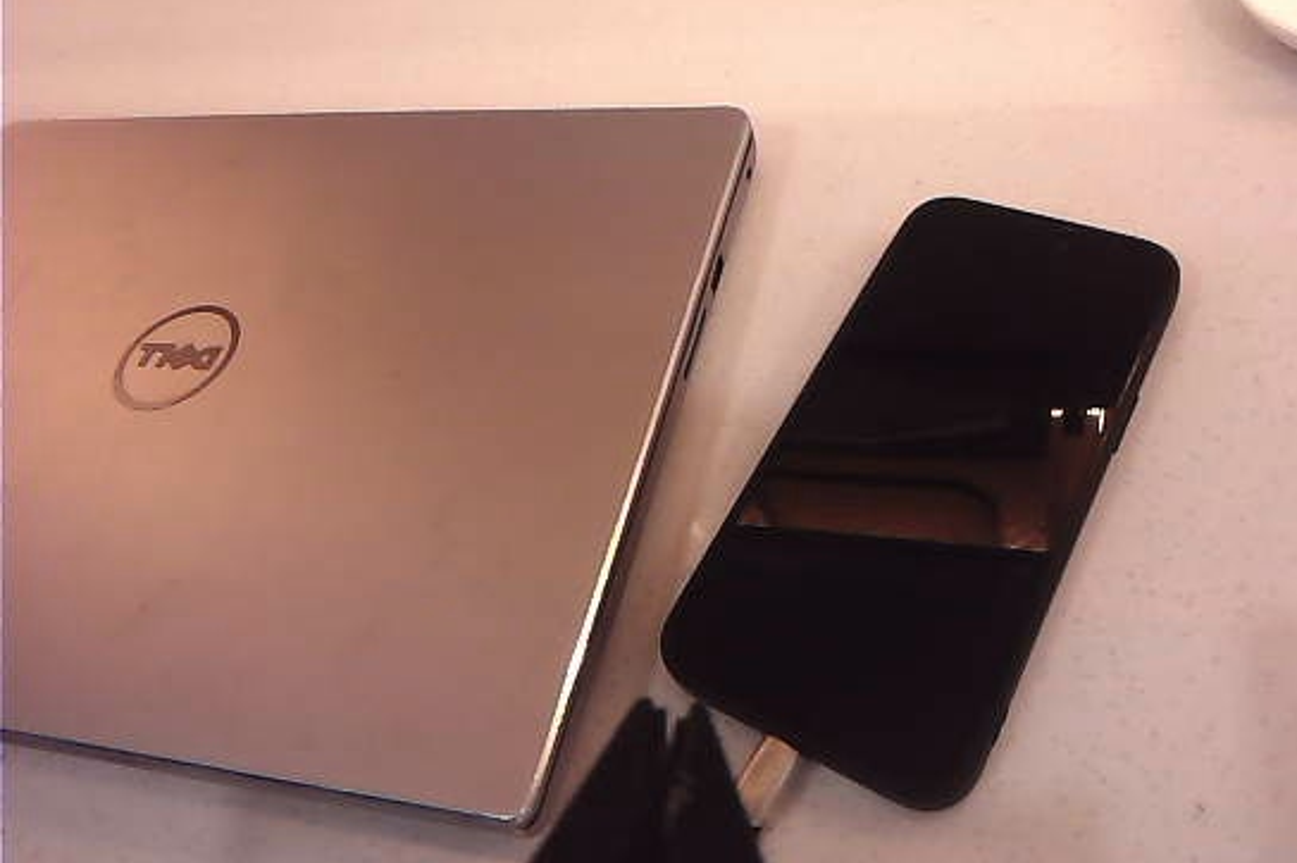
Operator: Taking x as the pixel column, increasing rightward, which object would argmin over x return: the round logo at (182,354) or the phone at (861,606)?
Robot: the round logo
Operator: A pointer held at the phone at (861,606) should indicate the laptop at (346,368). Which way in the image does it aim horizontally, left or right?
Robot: left
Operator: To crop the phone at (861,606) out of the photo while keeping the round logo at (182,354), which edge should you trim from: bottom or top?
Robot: bottom
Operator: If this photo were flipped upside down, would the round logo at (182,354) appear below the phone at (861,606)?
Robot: yes
